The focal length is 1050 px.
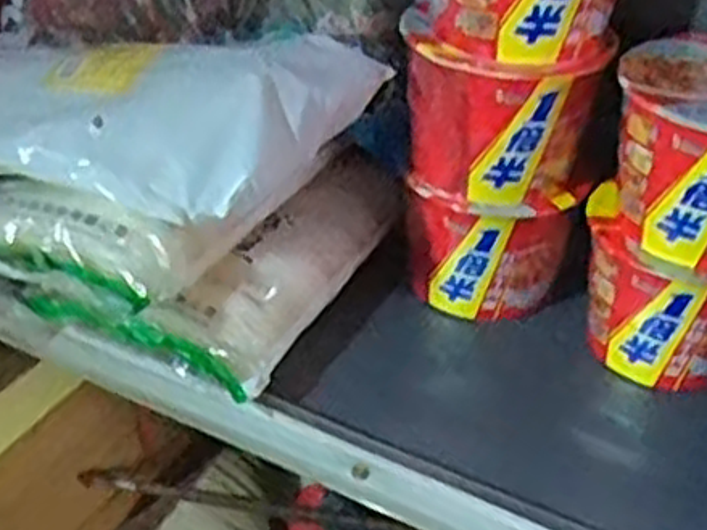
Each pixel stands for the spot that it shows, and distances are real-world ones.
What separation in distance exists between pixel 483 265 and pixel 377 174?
11.4 cm

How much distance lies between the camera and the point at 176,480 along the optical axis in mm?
970

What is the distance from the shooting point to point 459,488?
25.90 inches

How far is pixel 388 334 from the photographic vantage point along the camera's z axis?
0.772 m

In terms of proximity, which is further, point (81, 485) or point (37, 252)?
point (81, 485)

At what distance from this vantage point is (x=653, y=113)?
64.5 cm

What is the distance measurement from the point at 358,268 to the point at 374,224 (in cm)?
4.3

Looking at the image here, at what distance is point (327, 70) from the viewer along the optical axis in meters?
0.716

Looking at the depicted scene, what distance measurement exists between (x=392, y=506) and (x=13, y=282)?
0.305m

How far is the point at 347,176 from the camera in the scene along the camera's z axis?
820 mm

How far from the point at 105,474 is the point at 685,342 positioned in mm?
524

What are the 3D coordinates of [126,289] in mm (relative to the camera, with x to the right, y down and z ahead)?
(-143, 15, 664)

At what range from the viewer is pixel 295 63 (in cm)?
71.0

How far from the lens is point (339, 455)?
27.35 inches

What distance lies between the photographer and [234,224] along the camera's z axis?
2.231 ft

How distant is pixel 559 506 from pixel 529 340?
6.93 inches

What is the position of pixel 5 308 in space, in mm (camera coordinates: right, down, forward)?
(-248, 31, 753)

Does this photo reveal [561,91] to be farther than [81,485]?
No

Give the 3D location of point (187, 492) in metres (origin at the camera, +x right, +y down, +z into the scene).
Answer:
(-0.153, 0.210, 0.967)

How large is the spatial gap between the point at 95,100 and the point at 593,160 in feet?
1.146

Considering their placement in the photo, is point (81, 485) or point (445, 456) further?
point (81, 485)
